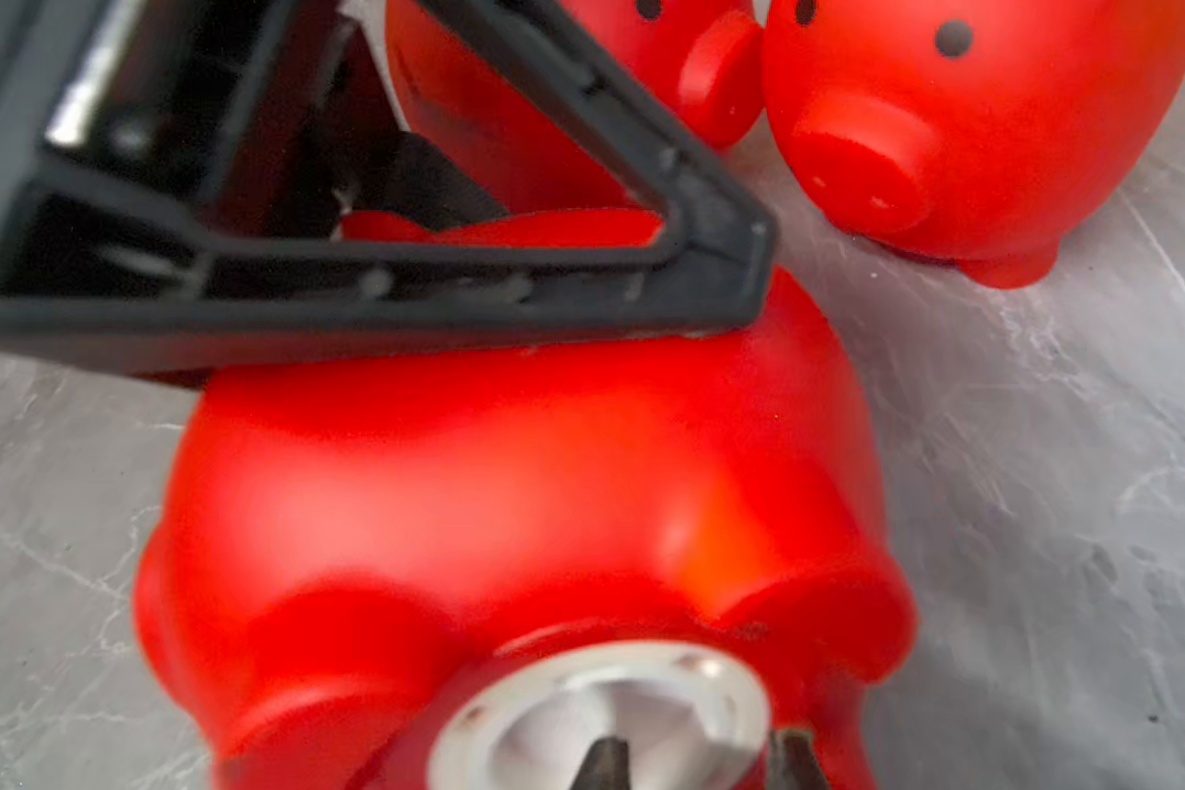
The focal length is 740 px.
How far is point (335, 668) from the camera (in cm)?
7.5
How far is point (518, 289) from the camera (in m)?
0.085
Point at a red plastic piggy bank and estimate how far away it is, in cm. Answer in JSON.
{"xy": [483, 558], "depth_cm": 8.1}
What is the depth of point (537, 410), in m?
0.086
